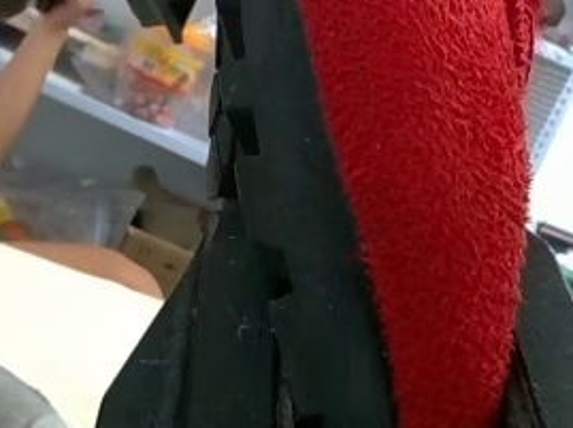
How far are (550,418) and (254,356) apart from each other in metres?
0.022

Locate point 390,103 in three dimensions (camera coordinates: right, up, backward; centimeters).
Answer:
(0.8, 0.9, -6.5)

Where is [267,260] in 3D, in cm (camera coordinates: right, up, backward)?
(-0.2, -0.4, -7.4)

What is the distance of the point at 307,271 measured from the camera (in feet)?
0.231

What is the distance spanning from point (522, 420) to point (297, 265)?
2.1cm

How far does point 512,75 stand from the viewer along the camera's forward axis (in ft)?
0.225

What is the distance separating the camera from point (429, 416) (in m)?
0.064

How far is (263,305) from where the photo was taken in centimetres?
7.3

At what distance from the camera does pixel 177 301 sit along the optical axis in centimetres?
7.8

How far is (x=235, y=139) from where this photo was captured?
8.0cm

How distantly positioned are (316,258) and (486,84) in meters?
0.020

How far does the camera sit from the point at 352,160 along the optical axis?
0.218 feet

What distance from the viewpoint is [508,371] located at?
0.066 metres

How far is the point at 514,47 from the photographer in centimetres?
7.0

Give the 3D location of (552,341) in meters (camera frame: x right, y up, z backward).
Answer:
(0.021, -0.010, -0.068)

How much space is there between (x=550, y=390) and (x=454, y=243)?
0.013m

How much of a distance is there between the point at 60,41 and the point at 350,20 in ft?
3.909
